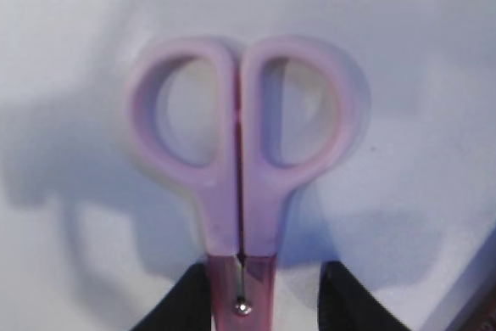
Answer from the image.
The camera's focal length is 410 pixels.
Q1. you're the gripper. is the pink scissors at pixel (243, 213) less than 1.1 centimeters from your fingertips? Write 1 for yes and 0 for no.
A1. 0

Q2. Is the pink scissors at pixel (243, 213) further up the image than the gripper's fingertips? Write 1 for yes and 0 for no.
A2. 1

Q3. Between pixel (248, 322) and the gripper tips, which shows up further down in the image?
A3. pixel (248, 322)

